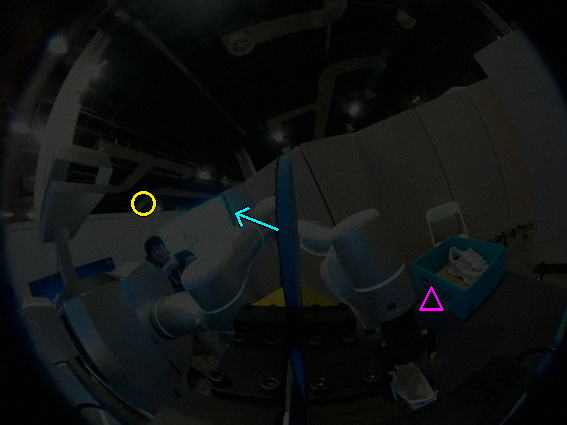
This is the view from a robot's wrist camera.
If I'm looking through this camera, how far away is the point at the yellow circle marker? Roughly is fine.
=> The scene depth at the point at the yellow circle marker is 13 ft.
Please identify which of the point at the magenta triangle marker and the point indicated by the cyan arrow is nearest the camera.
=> Of the point at the magenta triangle marker and the point indicated by the cyan arrow, the shallower in depth is the point at the magenta triangle marker.
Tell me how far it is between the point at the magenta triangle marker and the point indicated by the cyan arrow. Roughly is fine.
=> Measured point to point, the point at the magenta triangle marker and the point indicated by the cyan arrow are 6 ft apart.
